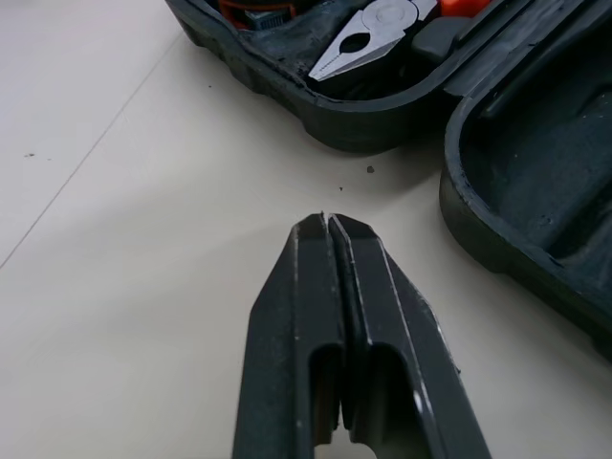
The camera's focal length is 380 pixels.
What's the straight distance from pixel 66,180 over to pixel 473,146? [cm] 18.8
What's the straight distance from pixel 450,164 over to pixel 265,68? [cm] 8.2
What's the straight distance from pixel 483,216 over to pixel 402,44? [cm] 7.7
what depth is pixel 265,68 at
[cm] 14.3
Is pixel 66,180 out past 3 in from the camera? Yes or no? Yes.
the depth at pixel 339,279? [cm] 6.9
